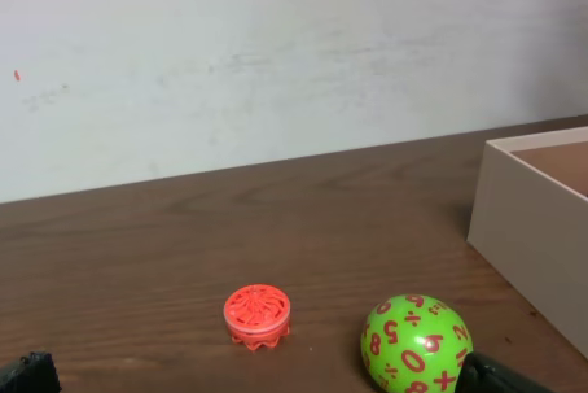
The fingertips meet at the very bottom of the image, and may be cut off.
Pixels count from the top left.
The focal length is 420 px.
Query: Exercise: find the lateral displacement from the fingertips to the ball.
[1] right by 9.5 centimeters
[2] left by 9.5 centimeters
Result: 1
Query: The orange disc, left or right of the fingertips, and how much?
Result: right by 0.5 centimeters
